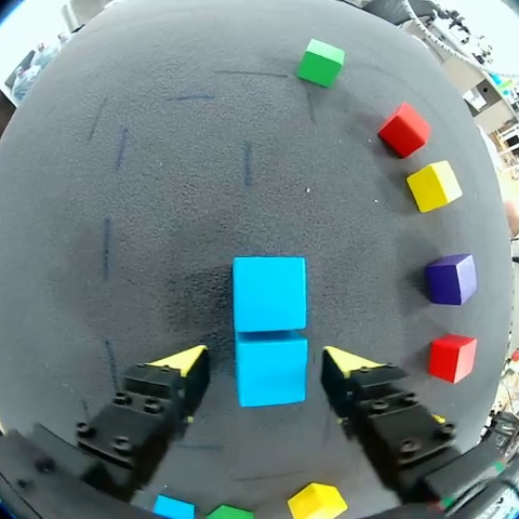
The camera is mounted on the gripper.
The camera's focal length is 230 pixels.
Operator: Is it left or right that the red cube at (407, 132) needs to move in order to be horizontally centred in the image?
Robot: Left.
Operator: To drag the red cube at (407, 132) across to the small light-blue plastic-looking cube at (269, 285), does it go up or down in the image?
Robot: Down.
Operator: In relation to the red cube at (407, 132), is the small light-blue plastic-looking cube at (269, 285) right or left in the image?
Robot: Left.
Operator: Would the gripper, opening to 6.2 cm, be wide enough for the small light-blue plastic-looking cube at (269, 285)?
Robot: Yes.
